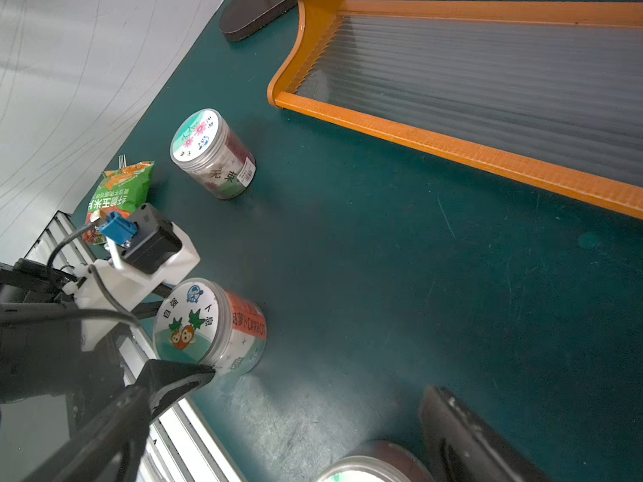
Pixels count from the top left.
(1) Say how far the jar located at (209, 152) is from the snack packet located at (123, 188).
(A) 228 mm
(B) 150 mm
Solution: (A) 228 mm
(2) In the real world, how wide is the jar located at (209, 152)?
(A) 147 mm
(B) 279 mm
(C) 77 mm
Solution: (C) 77 mm
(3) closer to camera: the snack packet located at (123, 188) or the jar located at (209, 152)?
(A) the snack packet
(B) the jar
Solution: (B) the jar
